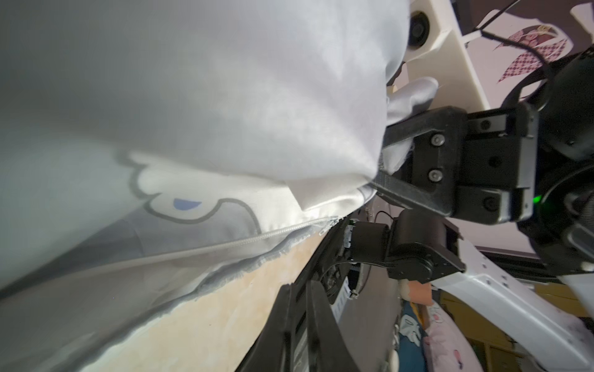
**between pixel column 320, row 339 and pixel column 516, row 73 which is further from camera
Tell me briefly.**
The more distant is pixel column 516, row 73.

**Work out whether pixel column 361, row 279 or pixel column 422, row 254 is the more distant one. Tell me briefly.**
Pixel column 361, row 279 is more distant.

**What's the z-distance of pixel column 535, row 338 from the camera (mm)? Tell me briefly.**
Roughly 254 mm.

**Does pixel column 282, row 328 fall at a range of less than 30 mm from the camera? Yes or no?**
no

